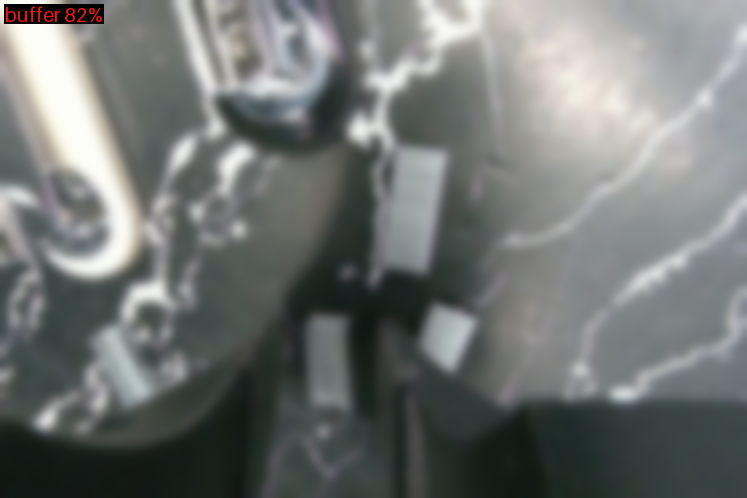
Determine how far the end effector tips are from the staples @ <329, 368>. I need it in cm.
1.8

